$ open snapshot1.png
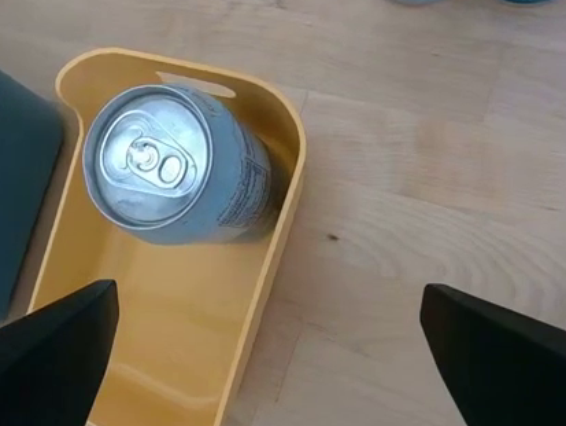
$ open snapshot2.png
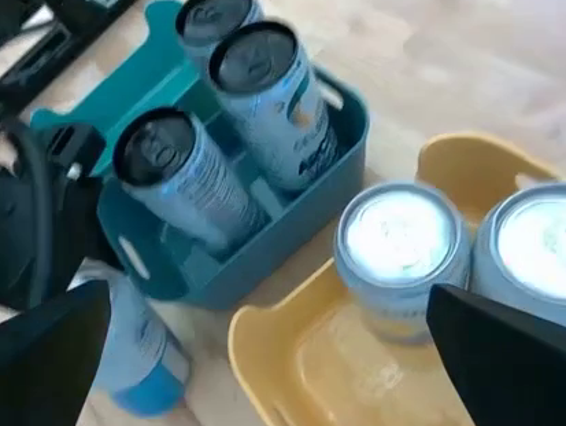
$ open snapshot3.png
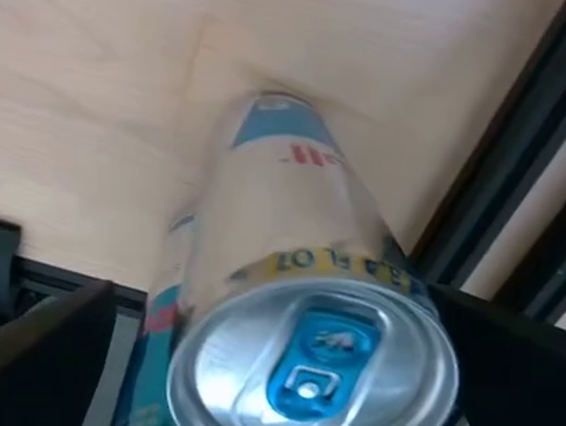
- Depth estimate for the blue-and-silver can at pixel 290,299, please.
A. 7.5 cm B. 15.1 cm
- A. 7.5 cm
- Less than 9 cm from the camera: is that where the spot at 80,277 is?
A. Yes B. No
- B. No
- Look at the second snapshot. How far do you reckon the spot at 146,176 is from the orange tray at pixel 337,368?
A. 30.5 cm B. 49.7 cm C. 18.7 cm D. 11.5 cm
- C. 18.7 cm
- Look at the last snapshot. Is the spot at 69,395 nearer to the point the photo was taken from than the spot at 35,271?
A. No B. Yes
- B. Yes
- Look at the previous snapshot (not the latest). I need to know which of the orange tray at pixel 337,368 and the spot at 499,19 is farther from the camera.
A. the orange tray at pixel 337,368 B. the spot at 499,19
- B. the spot at 499,19
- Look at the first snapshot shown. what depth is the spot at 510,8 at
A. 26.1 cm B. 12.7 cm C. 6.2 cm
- A. 26.1 cm
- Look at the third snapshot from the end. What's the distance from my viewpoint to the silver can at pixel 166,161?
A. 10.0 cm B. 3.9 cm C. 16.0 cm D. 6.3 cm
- C. 16.0 cm
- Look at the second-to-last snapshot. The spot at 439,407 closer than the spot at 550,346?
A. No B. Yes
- A. No
